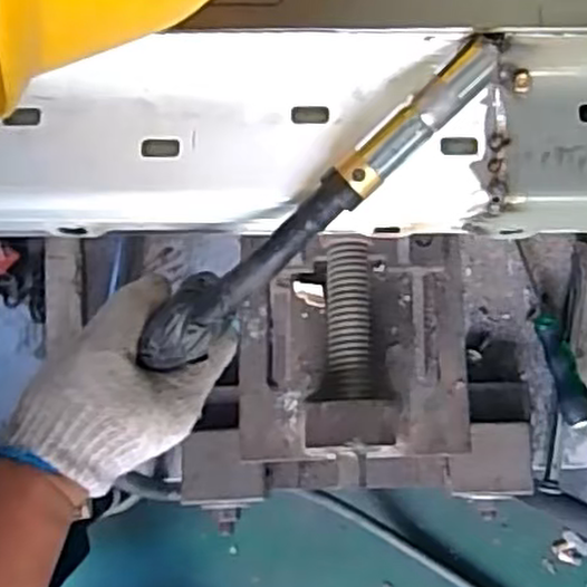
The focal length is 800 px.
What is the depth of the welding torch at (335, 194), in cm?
41.2
